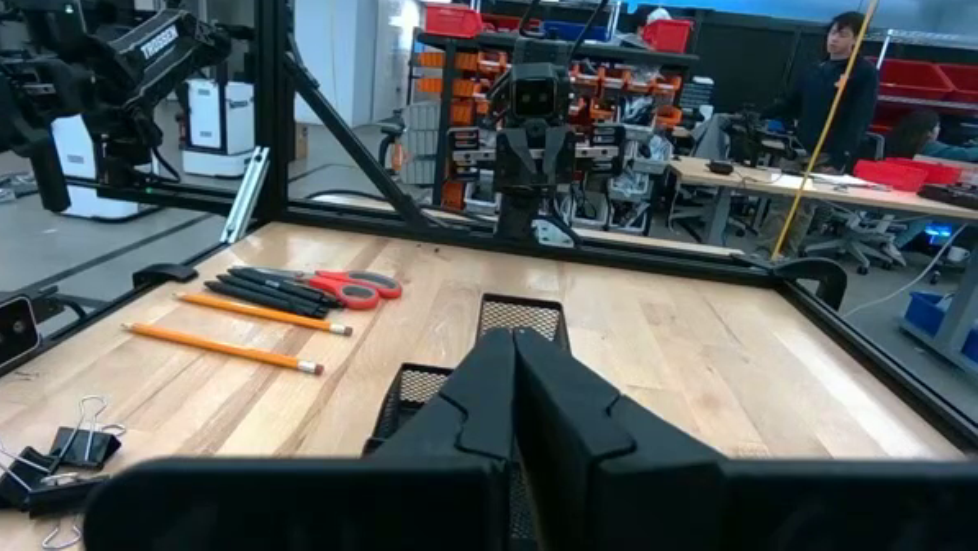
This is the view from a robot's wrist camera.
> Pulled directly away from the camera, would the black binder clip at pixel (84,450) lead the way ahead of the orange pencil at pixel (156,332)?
no
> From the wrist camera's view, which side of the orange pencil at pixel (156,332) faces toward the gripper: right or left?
right
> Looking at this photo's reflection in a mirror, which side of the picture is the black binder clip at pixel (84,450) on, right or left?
right
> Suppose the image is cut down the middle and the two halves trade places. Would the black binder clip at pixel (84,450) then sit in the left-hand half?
no
